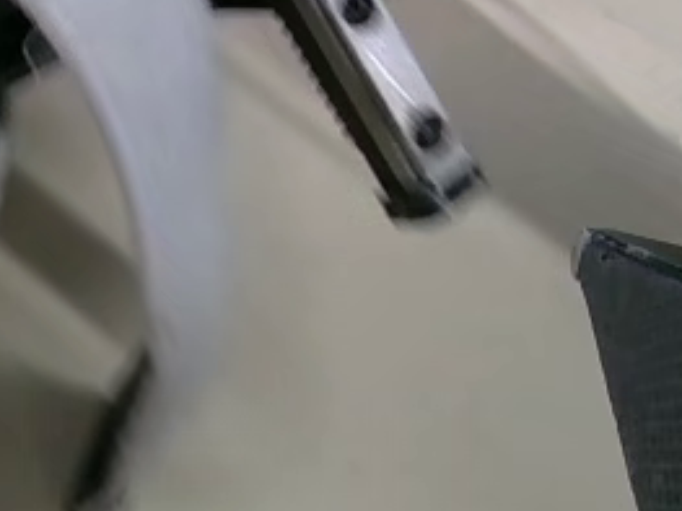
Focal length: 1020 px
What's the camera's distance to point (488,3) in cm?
~26.3 centimetres

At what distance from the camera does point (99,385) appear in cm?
~14.0 centimetres

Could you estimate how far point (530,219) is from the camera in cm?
~22.0 centimetres

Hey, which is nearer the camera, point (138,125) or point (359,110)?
Point (138,125)

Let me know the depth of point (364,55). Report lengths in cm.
~13.1 centimetres

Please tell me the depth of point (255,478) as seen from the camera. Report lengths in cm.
~14.6 centimetres

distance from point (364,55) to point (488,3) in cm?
~14.1 centimetres

